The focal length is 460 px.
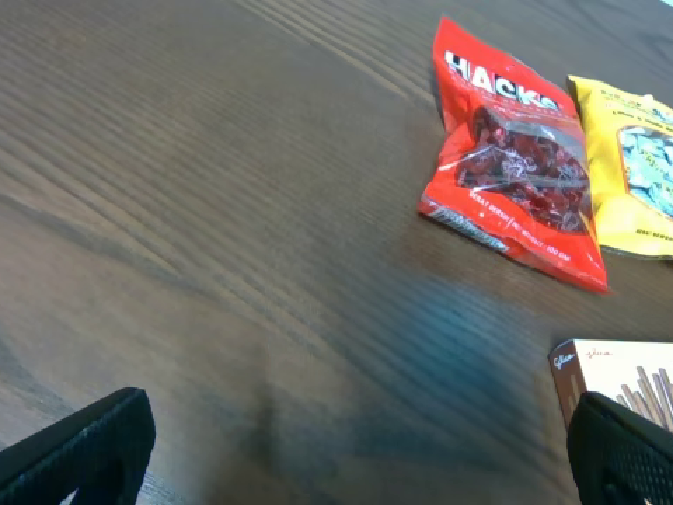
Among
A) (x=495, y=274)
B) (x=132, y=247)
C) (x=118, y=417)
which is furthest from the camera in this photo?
(x=495, y=274)

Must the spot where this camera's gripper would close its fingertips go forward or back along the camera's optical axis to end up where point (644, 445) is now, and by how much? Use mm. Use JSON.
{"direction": "back", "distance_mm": 26}

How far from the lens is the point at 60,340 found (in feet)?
0.59

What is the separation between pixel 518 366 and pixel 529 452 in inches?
1.48

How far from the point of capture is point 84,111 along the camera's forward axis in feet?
0.78

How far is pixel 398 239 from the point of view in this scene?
235 millimetres

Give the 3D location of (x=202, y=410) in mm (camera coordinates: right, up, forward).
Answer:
(-51, -60, 176)

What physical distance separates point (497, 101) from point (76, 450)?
267 millimetres

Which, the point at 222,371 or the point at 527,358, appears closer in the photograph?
the point at 222,371

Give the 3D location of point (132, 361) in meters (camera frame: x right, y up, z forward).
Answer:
(-0.079, -0.042, 0.180)

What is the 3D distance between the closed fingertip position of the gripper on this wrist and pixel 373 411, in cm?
9.9

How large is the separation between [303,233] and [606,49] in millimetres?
343

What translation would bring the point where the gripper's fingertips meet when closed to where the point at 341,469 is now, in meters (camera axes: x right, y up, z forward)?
(-0.002, -0.049, 0.079)

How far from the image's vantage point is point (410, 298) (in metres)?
0.22

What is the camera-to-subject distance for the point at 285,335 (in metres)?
0.20

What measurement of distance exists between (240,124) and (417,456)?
0.621 feet

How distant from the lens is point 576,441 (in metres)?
0.09

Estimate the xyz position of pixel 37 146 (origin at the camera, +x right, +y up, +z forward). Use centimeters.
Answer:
(-14.2, 5.0, 22.1)

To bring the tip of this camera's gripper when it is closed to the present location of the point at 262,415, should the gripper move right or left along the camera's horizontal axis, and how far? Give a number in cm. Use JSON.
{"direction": "left", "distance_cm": 3.2}

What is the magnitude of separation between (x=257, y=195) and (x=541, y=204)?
14.3 centimetres

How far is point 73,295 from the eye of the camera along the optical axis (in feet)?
0.62

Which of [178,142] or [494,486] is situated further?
[178,142]

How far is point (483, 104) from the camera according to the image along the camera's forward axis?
0.26 metres

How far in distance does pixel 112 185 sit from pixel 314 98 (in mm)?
125

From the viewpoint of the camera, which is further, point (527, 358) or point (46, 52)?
point (46, 52)

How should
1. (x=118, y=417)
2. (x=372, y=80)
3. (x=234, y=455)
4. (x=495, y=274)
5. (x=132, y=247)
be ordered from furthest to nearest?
(x=372, y=80) > (x=495, y=274) > (x=132, y=247) > (x=234, y=455) > (x=118, y=417)

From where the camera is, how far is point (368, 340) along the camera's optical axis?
8.01 inches
